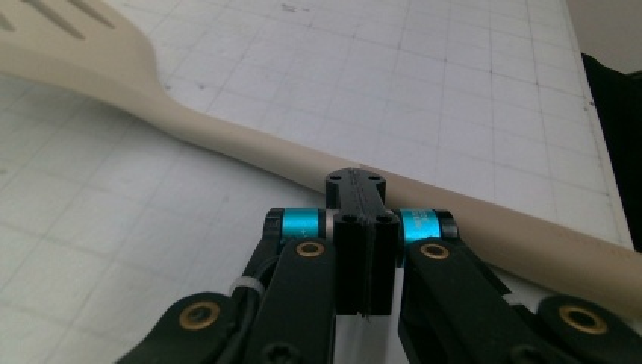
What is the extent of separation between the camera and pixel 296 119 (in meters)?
0.138

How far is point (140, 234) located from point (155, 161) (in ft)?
0.094

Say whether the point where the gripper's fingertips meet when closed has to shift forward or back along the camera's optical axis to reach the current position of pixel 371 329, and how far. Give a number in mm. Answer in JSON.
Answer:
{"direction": "back", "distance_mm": 21}

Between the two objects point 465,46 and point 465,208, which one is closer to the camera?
point 465,208

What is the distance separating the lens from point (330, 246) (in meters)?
0.066

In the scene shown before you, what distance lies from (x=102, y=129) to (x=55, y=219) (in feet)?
0.125

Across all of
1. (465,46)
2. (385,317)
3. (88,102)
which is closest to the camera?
(385,317)

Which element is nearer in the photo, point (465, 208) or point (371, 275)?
point (371, 275)

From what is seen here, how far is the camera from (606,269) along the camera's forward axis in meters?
0.090

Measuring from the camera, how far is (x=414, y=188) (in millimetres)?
103

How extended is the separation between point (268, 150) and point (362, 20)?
4.43 inches

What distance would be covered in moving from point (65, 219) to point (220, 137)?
0.056m

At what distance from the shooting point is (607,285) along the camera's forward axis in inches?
3.54

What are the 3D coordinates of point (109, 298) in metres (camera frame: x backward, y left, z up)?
(-0.095, 0.062, -0.034)

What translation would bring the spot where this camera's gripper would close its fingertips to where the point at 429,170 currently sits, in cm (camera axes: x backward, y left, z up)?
(-1.6, -3.3, 1.2)

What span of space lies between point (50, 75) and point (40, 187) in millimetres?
38

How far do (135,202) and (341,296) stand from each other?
0.261 feet

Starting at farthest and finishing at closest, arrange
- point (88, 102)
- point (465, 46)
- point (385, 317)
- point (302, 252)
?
point (465, 46) > point (88, 102) > point (385, 317) > point (302, 252)

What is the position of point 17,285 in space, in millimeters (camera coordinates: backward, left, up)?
(-94, 88, -30)

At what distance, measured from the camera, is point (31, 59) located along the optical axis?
4.14 inches

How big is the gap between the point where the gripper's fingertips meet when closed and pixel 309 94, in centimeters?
5.8

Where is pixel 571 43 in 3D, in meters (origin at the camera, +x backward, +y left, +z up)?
(-0.187, -0.144, 0.080)

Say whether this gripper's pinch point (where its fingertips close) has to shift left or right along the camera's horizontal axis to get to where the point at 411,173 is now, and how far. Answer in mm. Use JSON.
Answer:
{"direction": "right", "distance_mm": 25}

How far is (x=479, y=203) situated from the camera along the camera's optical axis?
0.329 feet

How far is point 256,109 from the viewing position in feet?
0.454

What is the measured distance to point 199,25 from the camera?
165 millimetres

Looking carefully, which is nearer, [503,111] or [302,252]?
[302,252]
